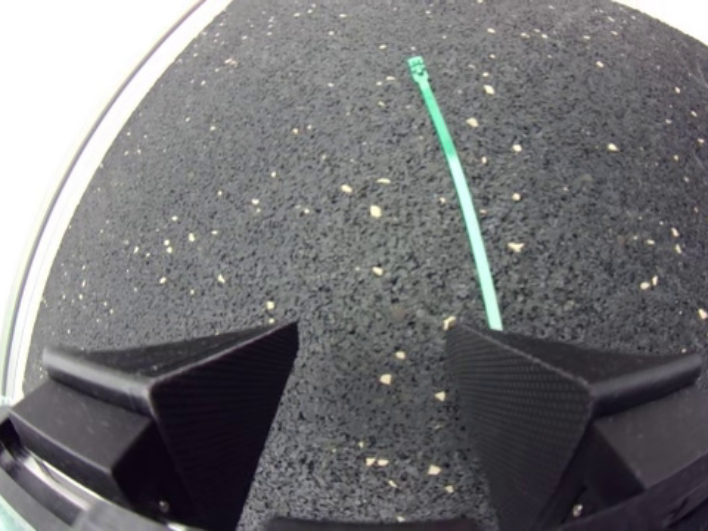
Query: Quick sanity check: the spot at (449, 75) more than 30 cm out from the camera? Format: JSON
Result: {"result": false}
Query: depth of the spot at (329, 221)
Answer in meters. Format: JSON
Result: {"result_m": 0.154}
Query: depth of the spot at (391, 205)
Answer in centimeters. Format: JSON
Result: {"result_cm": 14.7}
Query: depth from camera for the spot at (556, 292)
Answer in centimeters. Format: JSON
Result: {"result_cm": 11.5}
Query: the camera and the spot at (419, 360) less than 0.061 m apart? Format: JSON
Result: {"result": false}
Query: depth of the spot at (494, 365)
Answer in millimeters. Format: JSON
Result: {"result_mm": 69}
